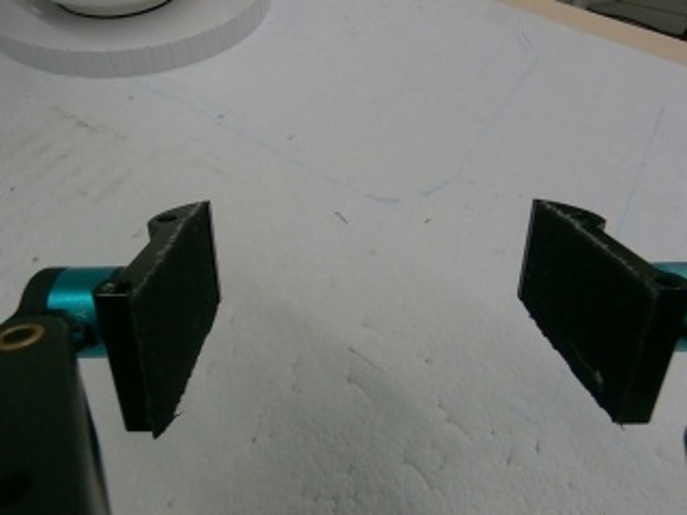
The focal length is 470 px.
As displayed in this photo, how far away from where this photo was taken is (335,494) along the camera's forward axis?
5.21 inches

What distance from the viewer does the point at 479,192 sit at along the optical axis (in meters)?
0.20

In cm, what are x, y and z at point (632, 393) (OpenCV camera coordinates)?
(4.9, 2.3, 7.9)

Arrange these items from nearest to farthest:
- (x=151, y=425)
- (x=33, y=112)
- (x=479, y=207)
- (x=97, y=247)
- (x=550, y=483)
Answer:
(x=151, y=425), (x=550, y=483), (x=97, y=247), (x=479, y=207), (x=33, y=112)

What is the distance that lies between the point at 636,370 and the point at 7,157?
24.4 cm

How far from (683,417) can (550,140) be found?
5.21 inches

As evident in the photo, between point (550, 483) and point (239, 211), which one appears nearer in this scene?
point (550, 483)

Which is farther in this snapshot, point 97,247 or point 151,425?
point 97,247

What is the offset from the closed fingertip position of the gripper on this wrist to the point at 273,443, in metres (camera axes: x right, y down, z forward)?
(-0.027, 0.049, 0.027)

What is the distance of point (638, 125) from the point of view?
237 mm

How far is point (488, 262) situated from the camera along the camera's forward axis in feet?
0.60

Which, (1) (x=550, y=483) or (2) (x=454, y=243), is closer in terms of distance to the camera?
(1) (x=550, y=483)

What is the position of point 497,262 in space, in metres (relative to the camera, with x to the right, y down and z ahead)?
(0.060, 0.002, 0.183)

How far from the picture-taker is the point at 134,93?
0.23 m

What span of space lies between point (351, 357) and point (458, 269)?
5.6 centimetres

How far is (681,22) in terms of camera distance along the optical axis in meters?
1.57

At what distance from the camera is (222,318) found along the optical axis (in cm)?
16.3

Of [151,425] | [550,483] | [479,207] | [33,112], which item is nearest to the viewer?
[151,425]

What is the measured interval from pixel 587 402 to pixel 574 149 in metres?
0.13

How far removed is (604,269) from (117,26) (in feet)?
0.88

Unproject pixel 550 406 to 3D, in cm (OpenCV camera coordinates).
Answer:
(6.6, 4.8, 15.1)

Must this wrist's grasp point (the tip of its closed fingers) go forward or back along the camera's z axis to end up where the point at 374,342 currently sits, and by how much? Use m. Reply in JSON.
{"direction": "forward", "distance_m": 0.048}

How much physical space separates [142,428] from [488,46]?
27.6 centimetres

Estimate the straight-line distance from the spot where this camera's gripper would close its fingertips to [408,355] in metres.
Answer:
0.06

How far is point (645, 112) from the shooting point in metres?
0.24

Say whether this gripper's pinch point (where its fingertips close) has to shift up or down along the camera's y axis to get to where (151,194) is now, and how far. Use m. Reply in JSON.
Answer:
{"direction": "up", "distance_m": 0.033}

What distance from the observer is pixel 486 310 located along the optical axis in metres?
0.17
